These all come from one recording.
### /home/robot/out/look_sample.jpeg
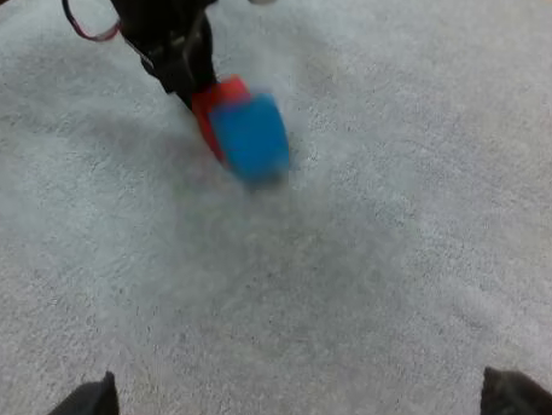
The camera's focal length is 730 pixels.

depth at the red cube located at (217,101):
50.5 centimetres
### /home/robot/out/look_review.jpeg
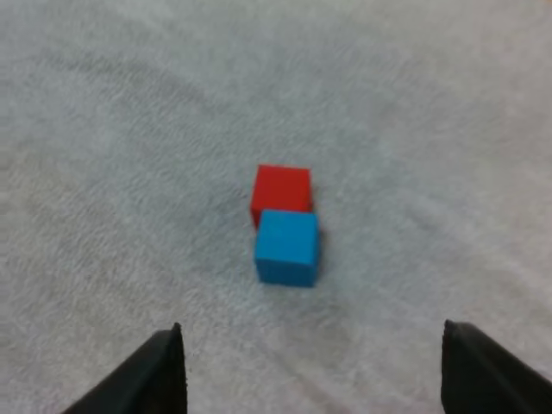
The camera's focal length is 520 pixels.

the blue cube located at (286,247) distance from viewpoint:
33.7 centimetres
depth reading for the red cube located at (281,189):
35.3 centimetres
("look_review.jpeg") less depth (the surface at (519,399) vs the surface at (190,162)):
the surface at (519,399)
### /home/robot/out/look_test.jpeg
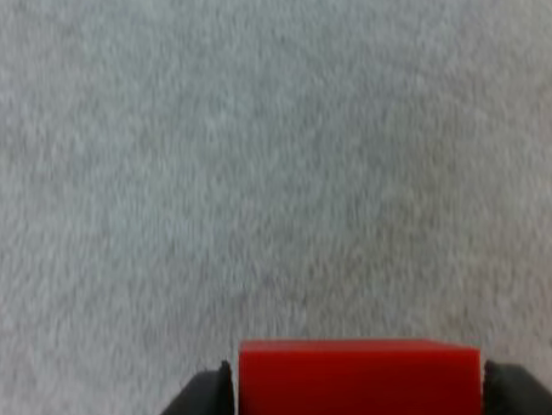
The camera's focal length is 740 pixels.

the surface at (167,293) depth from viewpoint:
28.1 centimetres
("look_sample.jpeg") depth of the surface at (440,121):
54.2 centimetres
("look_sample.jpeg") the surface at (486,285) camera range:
45.0 centimetres
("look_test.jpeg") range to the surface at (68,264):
28.3 centimetres
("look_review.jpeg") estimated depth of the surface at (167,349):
10.1 centimetres
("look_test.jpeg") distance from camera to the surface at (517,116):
29.5 centimetres
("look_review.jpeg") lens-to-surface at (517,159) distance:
41.4 centimetres
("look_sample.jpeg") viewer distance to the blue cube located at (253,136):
48.6 centimetres
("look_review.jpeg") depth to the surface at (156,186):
42.4 centimetres
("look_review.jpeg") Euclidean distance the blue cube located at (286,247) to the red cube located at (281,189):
4.1 centimetres
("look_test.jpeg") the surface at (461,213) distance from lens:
28.7 centimetres
